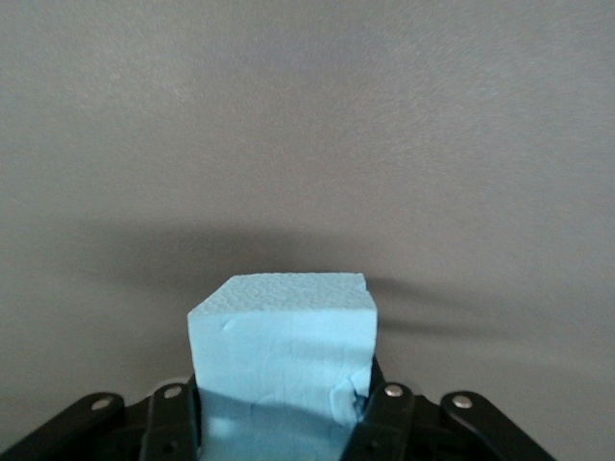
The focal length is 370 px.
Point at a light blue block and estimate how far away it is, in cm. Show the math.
Pixel: (282, 343)
Opposite edges: (194, 366), (370, 366)
Size in the image = 370 - 194 = 176 px
Real size: about 6.0 cm
Depth = focal length * real size / size in the image = 370 * 6.0 / 176 = 12.6 cm
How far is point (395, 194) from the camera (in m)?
0.186
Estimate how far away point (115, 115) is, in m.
0.192
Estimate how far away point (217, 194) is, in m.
0.194
